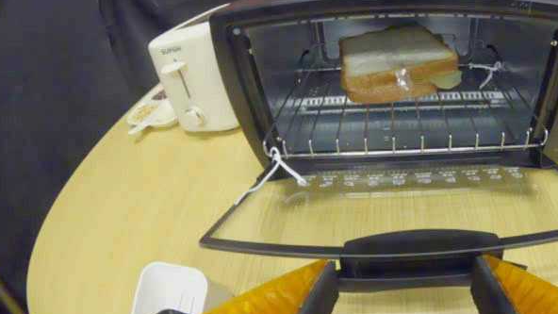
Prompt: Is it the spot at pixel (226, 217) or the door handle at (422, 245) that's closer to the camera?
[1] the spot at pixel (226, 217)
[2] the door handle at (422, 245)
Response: [2]

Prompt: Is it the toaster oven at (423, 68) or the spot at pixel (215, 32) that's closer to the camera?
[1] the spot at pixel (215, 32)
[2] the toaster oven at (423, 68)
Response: [1]

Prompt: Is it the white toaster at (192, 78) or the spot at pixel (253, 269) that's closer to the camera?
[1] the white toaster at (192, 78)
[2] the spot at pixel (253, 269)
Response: [2]

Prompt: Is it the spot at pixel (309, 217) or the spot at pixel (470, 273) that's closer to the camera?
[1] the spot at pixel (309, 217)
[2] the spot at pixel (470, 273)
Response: [2]

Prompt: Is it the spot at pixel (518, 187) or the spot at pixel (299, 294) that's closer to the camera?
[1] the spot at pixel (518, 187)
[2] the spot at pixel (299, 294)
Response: [2]

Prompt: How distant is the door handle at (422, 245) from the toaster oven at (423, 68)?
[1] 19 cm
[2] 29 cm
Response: [1]

